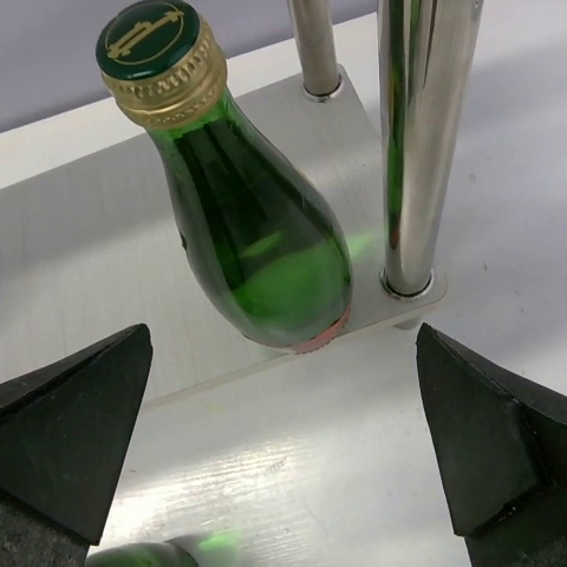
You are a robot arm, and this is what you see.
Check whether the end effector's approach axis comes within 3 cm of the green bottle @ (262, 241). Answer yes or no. Yes
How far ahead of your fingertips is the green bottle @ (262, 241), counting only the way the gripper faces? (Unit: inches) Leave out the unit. 1.1
